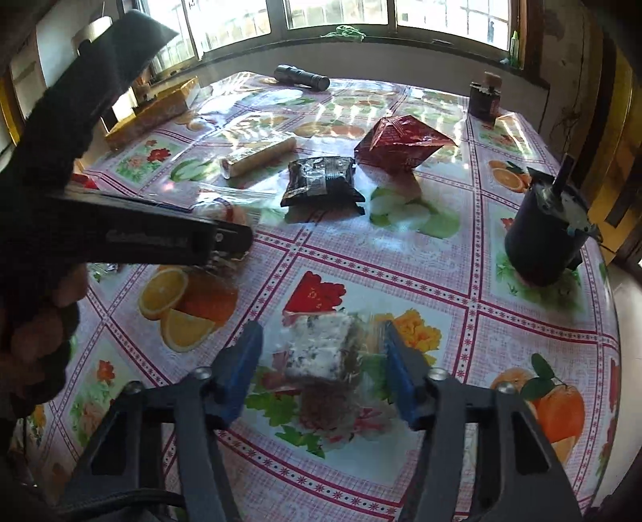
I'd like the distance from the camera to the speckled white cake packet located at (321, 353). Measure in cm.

9.3 cm.

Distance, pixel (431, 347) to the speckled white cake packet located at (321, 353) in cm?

6.3 cm.

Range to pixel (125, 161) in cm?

27.2 cm.

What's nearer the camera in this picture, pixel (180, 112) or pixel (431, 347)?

Pixel (431, 347).

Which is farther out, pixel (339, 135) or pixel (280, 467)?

Pixel (339, 135).

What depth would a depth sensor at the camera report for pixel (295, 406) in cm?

10.6 cm.

